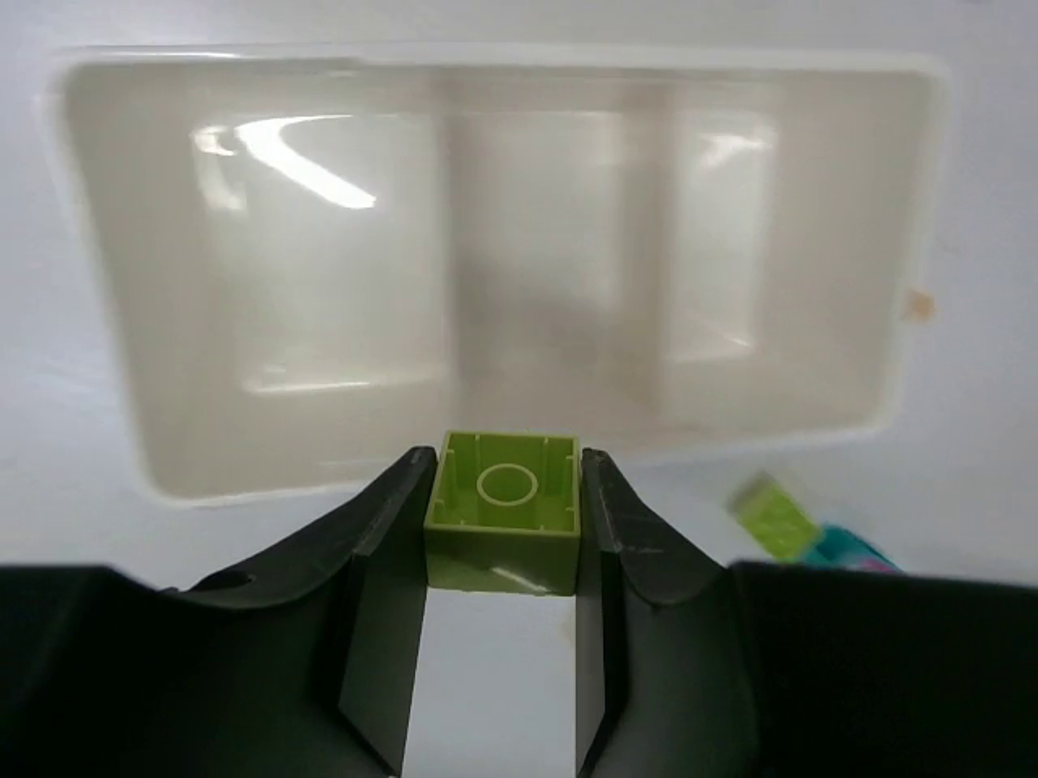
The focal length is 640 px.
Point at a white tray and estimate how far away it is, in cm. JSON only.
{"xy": [368, 250], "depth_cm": 28.8}
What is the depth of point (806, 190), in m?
0.27
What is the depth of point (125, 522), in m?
0.31
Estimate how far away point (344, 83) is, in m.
0.24
